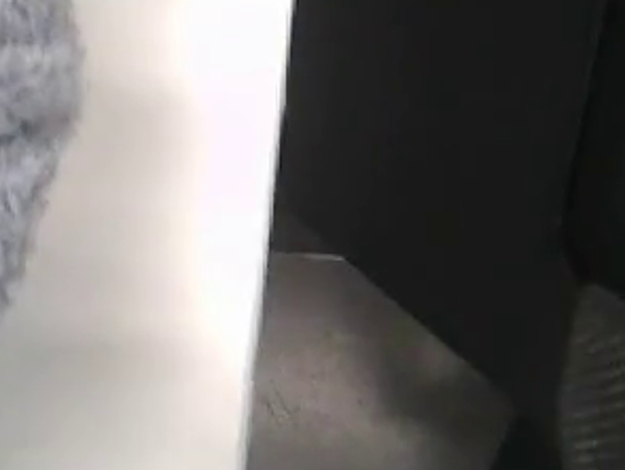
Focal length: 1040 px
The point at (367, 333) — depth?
43.5 inches.
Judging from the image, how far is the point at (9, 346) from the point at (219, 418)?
1.8 inches.
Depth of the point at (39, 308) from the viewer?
8.1 inches.
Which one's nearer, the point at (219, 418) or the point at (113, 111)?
The point at (113, 111).
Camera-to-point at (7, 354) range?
8.2 inches.
